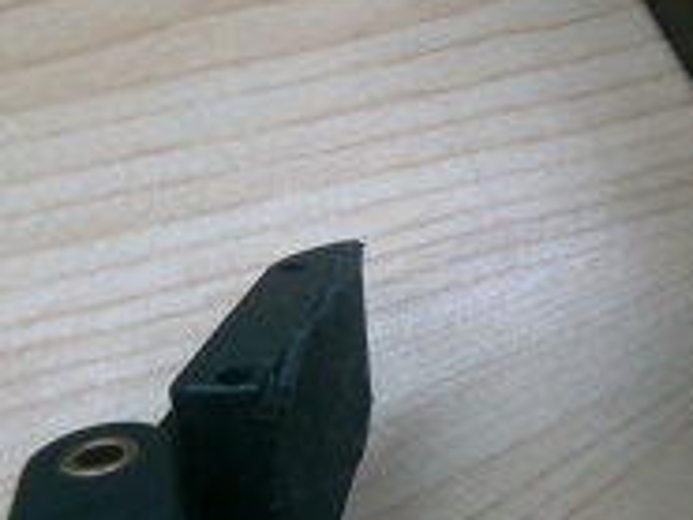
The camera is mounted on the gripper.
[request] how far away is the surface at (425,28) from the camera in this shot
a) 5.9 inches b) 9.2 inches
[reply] a
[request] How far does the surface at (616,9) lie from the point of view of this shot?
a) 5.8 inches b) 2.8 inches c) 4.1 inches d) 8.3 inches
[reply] a
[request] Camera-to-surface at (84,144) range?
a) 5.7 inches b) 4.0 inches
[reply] a
